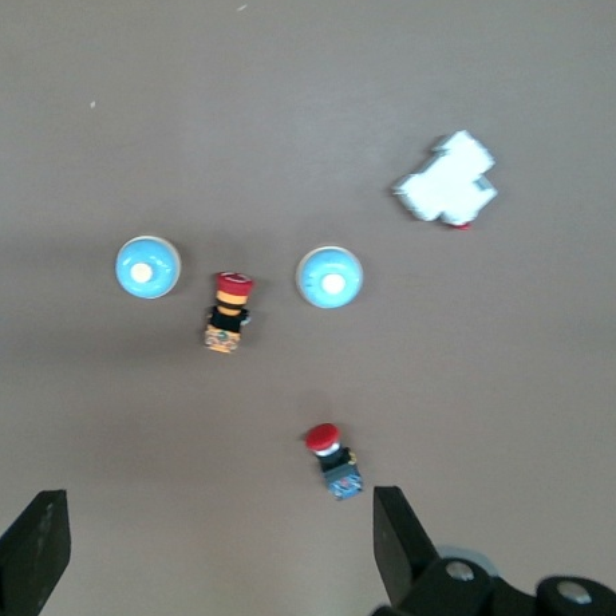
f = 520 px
1. how to center the jaws on the white block at (447, 181)? left or right, up or down, how much
Answer in cm.
right by 19.3 cm, up by 14.0 cm
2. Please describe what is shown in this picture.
The picture shows a few small, colorful objects resting on a plain grey surface, with parts of a black gripper visible along the bottom edge.
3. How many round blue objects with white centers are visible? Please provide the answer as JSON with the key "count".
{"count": 2}
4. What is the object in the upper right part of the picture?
It is a white, blocky object with an irregular, stepped outline.
